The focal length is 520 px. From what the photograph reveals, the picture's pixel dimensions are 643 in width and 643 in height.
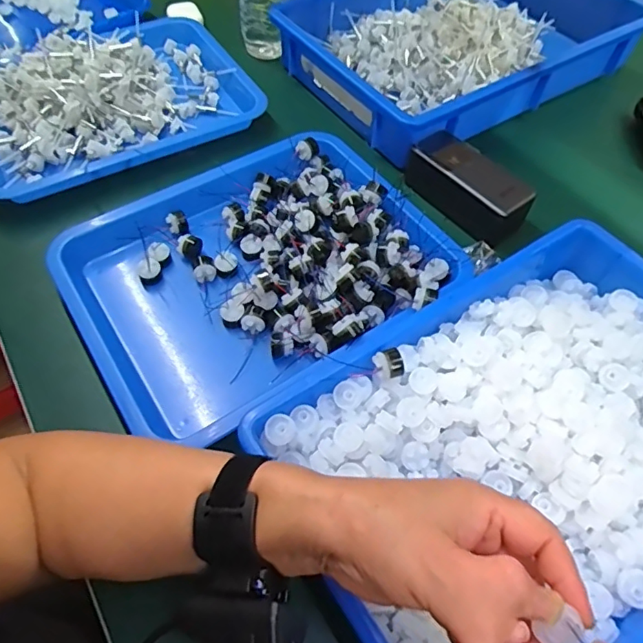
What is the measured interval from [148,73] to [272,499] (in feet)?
1.91

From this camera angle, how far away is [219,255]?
1.629ft

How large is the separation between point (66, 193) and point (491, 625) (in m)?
0.55

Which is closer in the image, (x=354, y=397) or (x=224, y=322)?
(x=354, y=397)

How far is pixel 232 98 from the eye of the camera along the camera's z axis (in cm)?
67.9

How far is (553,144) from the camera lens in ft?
2.11

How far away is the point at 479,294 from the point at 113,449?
1.011 feet

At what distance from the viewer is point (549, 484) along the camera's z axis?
1.197 feet

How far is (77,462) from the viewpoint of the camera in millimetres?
313

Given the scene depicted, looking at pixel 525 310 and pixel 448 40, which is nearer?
pixel 525 310

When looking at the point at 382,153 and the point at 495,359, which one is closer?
the point at 495,359

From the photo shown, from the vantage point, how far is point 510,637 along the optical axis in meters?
0.23

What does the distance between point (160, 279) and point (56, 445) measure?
21.3 centimetres

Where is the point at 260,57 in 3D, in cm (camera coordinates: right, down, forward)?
(-9.0, -38.8, 74.9)

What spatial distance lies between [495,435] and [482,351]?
62 millimetres

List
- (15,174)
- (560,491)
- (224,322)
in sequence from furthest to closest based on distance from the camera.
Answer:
(15,174)
(224,322)
(560,491)

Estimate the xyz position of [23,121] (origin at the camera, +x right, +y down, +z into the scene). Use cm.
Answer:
(-33.9, -22.8, 57.0)

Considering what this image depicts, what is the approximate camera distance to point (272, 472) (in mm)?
282

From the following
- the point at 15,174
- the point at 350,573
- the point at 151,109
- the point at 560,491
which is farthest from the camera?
the point at 151,109

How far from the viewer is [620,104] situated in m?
0.68

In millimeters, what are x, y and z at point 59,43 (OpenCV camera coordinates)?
(-334, -355, 637)

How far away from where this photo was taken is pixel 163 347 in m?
0.47

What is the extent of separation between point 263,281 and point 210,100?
32.1 centimetres
